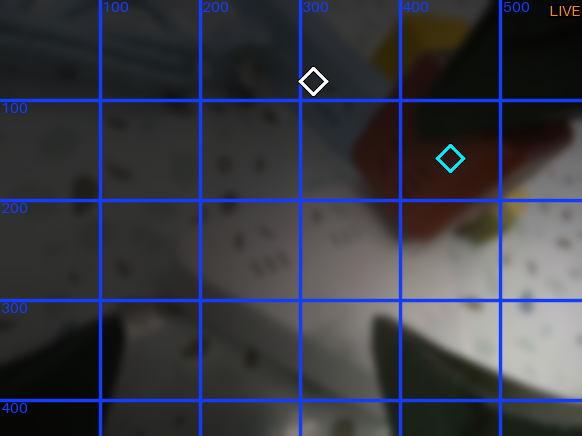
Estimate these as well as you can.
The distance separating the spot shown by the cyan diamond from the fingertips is 0.095 m.
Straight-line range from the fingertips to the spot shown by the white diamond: 0.150 m.
